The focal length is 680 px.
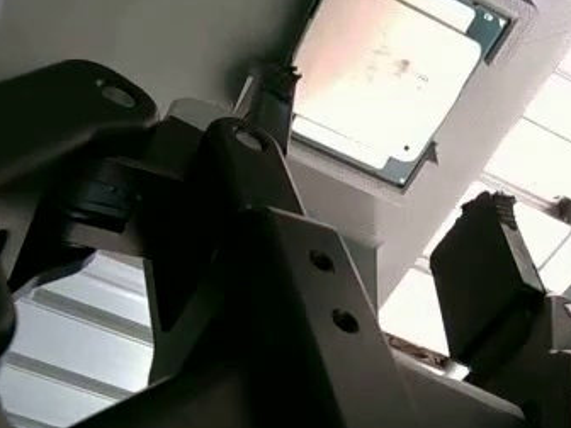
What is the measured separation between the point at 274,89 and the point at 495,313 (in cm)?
6.8

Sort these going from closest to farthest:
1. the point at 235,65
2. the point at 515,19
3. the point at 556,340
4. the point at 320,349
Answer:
1. the point at 320,349
2. the point at 556,340
3. the point at 515,19
4. the point at 235,65

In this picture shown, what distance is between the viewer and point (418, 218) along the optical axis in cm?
21.6

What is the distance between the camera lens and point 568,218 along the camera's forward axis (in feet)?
0.724

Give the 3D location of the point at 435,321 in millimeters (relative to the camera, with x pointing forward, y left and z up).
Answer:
(248, -57, -40)

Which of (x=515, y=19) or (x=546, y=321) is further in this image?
(x=515, y=19)

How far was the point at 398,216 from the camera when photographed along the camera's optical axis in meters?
0.216

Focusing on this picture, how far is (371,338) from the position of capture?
84mm

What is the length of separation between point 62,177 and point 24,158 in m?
0.011

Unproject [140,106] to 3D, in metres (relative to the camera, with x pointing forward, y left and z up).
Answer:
(0.116, 0.024, 0.018)

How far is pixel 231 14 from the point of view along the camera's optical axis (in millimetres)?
186

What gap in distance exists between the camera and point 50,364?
277 mm

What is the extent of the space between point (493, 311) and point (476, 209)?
31 mm

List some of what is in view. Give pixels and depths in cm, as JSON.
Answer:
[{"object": "chip", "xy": [390, 58], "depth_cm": 17.3}]

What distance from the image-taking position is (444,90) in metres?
0.176

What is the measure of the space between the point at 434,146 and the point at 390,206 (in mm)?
28

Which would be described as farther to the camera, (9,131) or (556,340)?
(556,340)

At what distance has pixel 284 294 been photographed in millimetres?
84
